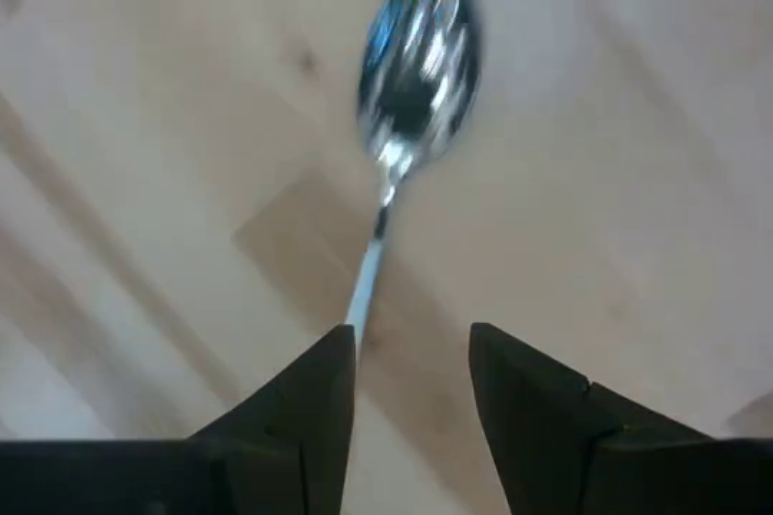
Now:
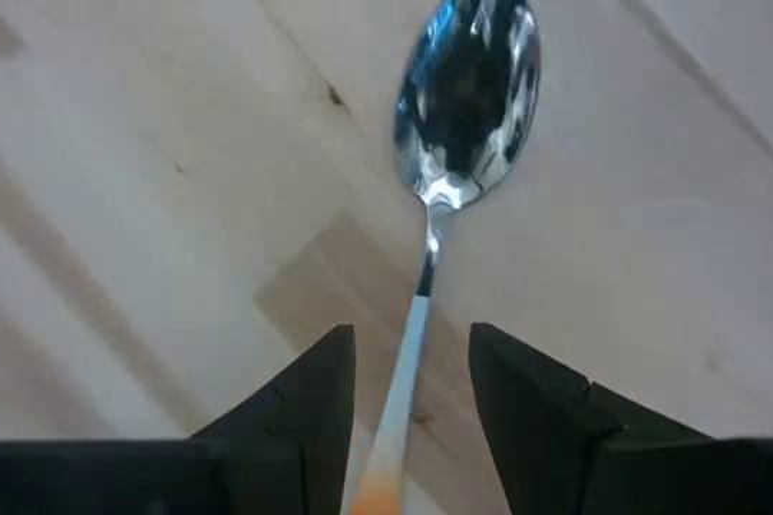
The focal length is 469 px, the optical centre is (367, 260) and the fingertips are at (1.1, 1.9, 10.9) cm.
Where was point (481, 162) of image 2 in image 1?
[429, 130]
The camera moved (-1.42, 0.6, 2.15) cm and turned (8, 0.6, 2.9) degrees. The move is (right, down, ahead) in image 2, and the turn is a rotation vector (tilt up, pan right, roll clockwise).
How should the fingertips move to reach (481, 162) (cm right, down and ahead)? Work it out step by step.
In image 1: (429, 130)
Lens distortion: small
Without the rotation = (429, 130) rotated by (-8, -0.6, -2.9) degrees = (417, 196)
Shift in x = 417 − 481 = -64 px
Pixels from centre = 417 − 367 = 50 px
Depth = (focal length × move right − pixels from centre × move ahead) / shift = (469 × (-1.42) − 50 × 2.15) / (-64) = (-665.98 − 107.5) / (-64) = -773.48 / (-64) = 12.1 cm
Right of the camera = (x − centre x) × depth / focal length = (481 − 367) × 12.1 / 469 = 2.9 cm
Down from the camera = (y − centre y) × depth / focal length = (162 − 260) × 12.1 / 469 = -2.5 cm
From the fingertips = (right, down, depth) − fingertips = (2.9, -2.5, 12.1) − (1.1, 1.9, 10.9) = (1.8, -4.4, 1.2) cm
Is that point where the fingertips would close? no
